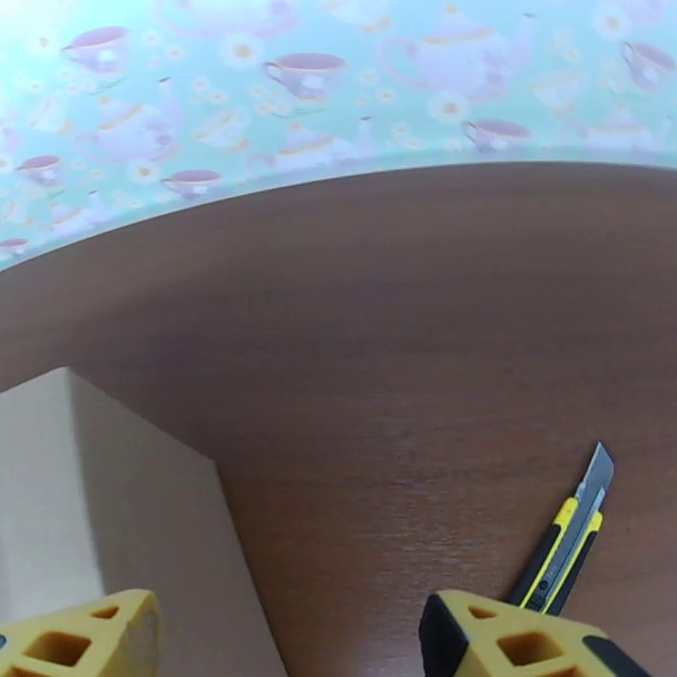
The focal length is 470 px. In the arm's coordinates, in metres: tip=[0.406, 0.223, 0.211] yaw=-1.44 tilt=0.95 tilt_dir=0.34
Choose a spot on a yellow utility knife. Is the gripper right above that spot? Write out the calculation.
Yellow utility knife: pixel (546, 581)
Going straight down, the gripper lands at: (398, 587)
Offset right in the image ≈ 0.090 m
Offset up in the image ≈ -0.008 m
Image right, in the arm's axes = (cos(yaw), sin(yaw)) = (cos(-1.44), sin(-1.44)) = (0.130, -0.991)
Image up, in the arm's axes = (-sin(yaw), cos(yaw)) = (0.991, 0.130)
Move = offset right × image right + offset up × image up = 0.090 × (0.130, -0.991) + (-0.008) × (0.991, 0.130) = (0.004, -0.090) m
Target = tip + move = (0.406, 0.223) + (0.004, -0.090) = (0.410, 0.133) m
Distance to move = √(0.004² + (-0.090)²) = 0.090 m
Lined up (within 0.02 m)? 0.090 ≥ 0.02, so no
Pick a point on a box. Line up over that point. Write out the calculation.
Box: pixel (60, 501)
Going straight down, the gripper lands at: (398, 587)
Offset right in the image ≈ -0.112 m
Offset up in the image ≈ 0.030 m
Image right, in the arm's axes = (cos(yaw), sin(yaw)) = (cos(-1.44), sin(-1.44)) = (0.130, -0.991)
Image up, in the arm's axes = (-sin(yaw), cos(yaw)) = (0.991, 0.130)
Move = offset right × image right + offset up × image up = -0.112 × (0.130, -0.991) + 0.030 × (0.991, 0.130) = (0.015, 0.115) m
Target = tip + move = (0.406, 0.223) + (0.015, 0.115) = (0.421, 0.338) m
Distance to move = √(0.015² + 0.115²) = 0.116 m
Lined up already (within 0.02 m)? 0.116 ≥ 0.02, so no
